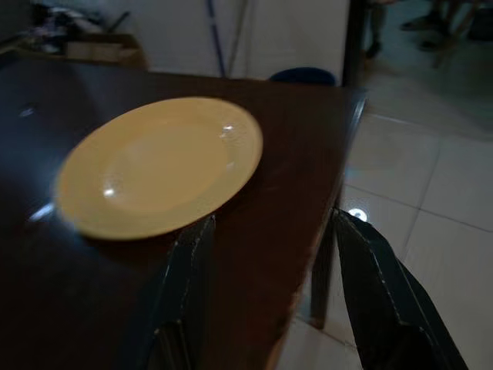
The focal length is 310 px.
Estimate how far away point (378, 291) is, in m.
0.07
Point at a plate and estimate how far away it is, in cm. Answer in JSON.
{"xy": [157, 165], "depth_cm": 35.4}
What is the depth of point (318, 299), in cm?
73.0
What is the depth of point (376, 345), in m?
0.07
